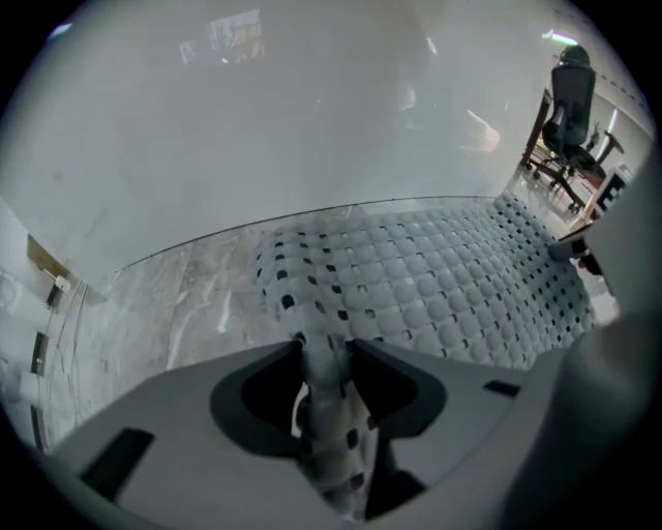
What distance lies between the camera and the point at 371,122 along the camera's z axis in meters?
0.164

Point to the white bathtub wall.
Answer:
(309, 123)
